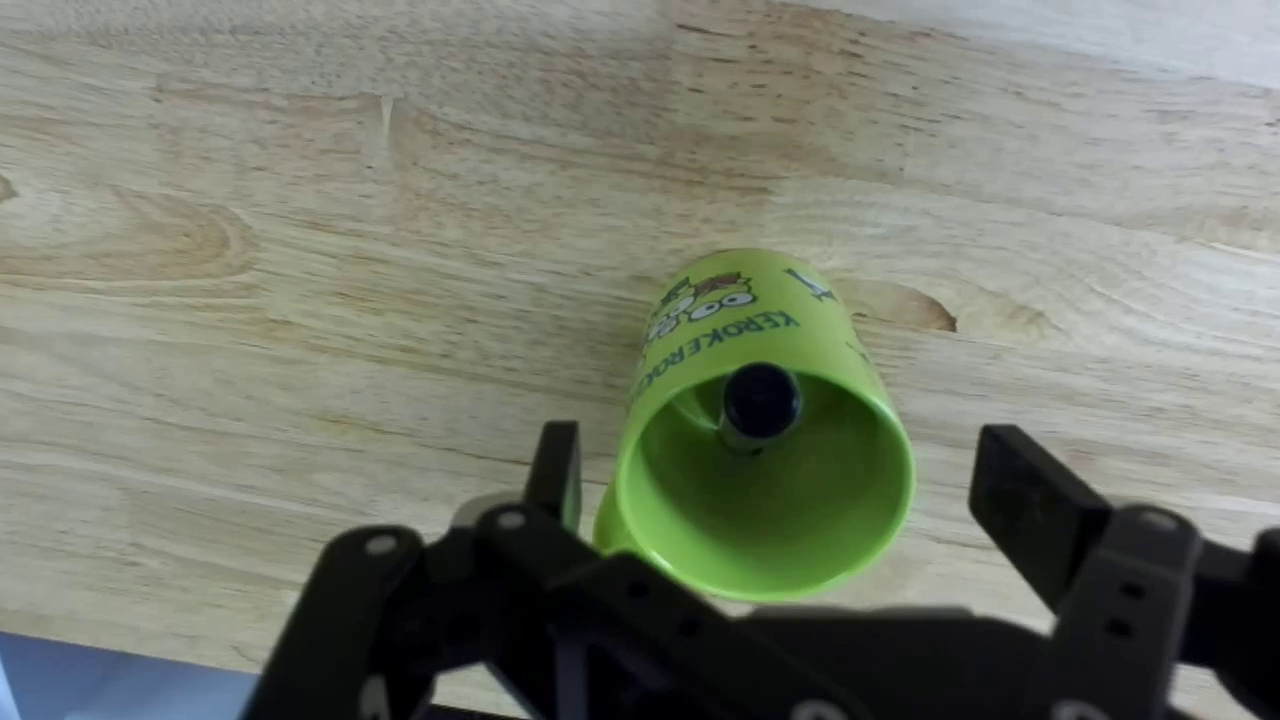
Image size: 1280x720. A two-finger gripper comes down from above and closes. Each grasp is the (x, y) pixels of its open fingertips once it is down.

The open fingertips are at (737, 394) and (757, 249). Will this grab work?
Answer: Yes

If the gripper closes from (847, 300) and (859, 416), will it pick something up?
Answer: No

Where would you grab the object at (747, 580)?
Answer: [[649, 560], [781, 412]]

